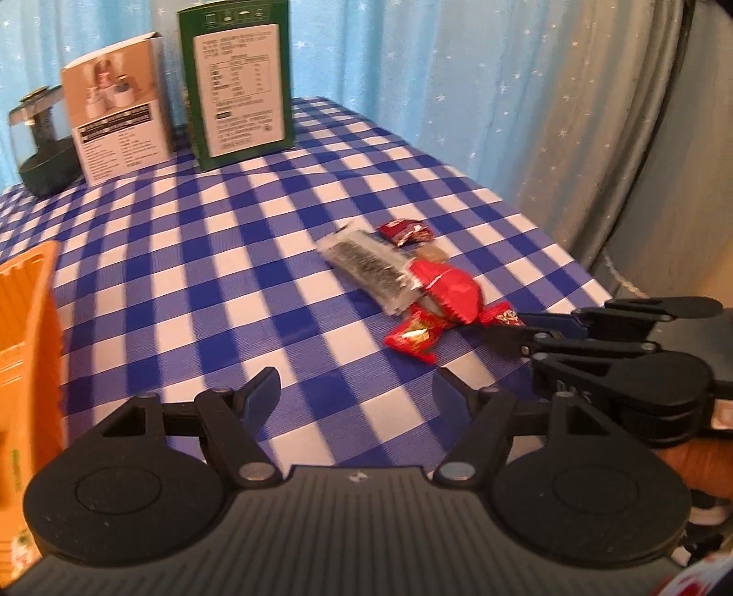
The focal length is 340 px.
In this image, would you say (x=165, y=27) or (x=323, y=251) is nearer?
(x=323, y=251)

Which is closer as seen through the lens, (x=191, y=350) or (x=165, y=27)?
(x=191, y=350)

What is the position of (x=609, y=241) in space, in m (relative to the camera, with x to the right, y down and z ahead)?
(0.880, -0.171, 0.951)

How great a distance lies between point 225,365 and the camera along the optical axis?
0.202 m

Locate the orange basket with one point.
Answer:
(32,312)

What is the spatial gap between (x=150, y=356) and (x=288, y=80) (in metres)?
0.332

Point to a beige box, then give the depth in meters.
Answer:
[120, 104], 0.313 meters

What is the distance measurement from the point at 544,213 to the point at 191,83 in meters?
1.103

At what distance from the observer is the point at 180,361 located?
200 millimetres

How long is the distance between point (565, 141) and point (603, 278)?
1.600 ft

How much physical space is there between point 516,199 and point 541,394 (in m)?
1.063

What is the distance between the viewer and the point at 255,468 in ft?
0.198

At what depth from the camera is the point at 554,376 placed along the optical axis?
0.131 metres

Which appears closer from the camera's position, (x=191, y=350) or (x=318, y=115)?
(x=191, y=350)

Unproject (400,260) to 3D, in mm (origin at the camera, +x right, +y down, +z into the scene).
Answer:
(30, -21, 243)

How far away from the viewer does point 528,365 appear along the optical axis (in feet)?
0.693

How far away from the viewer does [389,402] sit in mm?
192

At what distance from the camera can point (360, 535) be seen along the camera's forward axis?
1.75 inches

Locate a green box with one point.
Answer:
(237,87)

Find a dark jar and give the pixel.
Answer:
(43, 147)

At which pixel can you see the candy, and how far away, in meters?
(501, 316), 0.205 meters

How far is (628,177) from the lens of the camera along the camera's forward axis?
79.9 cm
